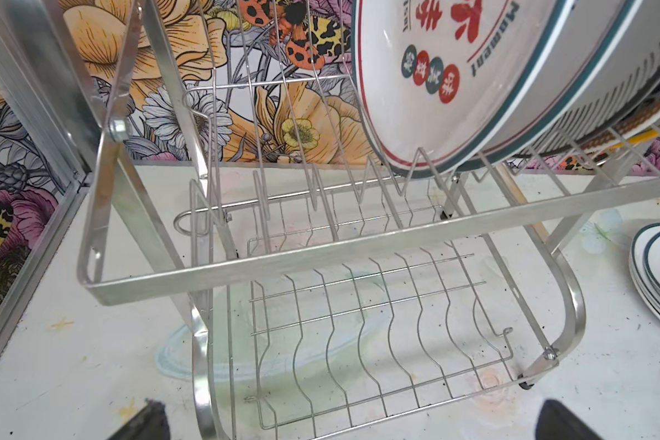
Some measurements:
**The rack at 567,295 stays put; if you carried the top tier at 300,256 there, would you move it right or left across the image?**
Right

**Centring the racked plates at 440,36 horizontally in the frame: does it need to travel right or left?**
Left

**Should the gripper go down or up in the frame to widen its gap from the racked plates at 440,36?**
Down

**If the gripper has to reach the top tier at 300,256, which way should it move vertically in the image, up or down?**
Up

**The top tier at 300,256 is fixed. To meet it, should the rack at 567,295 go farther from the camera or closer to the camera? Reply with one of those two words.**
Closer

